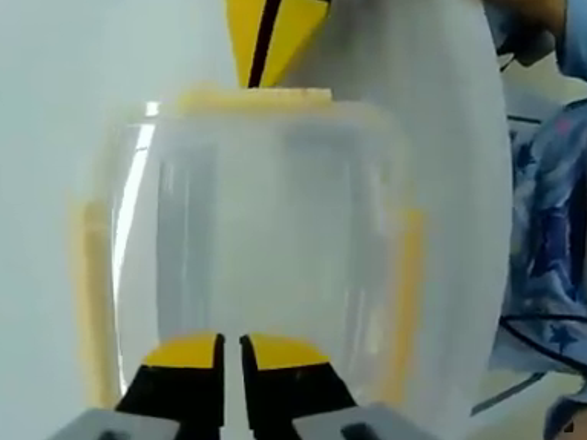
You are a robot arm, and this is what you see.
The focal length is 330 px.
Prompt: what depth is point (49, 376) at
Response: About 19.6 cm.

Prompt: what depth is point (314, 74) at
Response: About 20.3 cm.

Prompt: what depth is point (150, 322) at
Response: About 20.2 cm.

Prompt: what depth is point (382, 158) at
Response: About 21.1 cm.

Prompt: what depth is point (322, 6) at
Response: About 11.7 cm.

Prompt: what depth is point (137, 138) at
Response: About 19.3 cm.

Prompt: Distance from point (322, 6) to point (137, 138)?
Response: Roughly 14.7 cm in a straight line.

